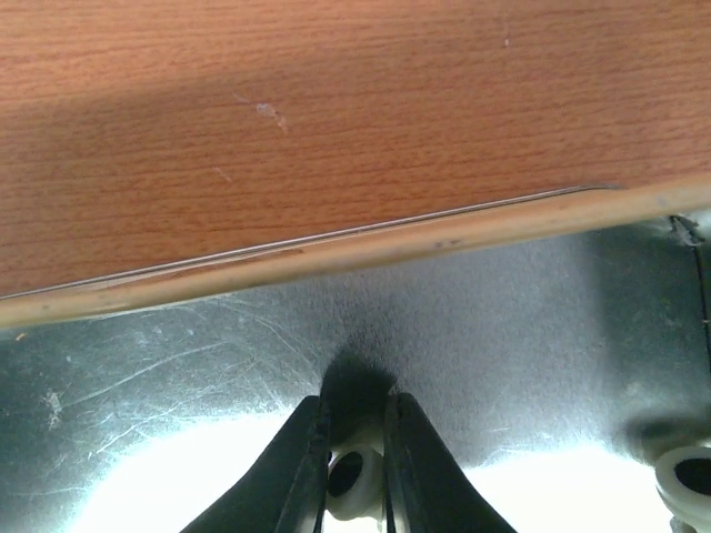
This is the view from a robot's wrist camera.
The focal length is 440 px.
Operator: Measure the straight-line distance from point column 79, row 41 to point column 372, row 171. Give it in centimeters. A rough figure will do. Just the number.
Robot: 7
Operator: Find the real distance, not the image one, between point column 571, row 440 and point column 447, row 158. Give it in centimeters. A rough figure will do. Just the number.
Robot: 7
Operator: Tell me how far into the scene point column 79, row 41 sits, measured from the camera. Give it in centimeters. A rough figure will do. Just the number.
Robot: 10
